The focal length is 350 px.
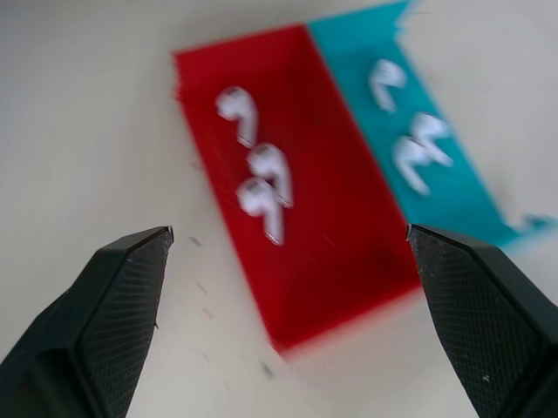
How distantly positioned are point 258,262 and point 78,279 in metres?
0.125

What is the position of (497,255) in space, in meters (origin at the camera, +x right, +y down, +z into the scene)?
(0.048, 0.010, 0.073)

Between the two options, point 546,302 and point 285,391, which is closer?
point 546,302

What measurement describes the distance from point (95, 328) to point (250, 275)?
127 mm

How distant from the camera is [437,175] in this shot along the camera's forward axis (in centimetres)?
21.9

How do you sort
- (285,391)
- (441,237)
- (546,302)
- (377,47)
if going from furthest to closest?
1. (377,47)
2. (285,391)
3. (441,237)
4. (546,302)

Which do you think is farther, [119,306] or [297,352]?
[297,352]

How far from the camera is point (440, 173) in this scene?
22.0 centimetres

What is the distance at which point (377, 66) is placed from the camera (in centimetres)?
23.3

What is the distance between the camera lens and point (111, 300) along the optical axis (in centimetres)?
6.6

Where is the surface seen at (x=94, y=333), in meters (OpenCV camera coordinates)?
(-0.031, 0.022, 0.060)

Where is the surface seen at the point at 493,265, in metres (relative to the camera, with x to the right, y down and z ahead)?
(0.045, 0.012, 0.070)

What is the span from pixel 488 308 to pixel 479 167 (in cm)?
19.5

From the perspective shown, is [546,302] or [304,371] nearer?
[546,302]

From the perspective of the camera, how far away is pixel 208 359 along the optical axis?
169mm

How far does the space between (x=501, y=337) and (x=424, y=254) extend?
0.110 feet

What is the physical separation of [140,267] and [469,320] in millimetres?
74

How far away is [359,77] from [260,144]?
0.283 feet

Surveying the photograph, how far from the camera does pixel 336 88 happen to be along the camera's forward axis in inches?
7.97

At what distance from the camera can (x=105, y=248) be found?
7.7cm

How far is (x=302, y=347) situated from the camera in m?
0.175

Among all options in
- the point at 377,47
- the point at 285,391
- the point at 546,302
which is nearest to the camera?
the point at 546,302

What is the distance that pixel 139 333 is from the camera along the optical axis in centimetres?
7.8
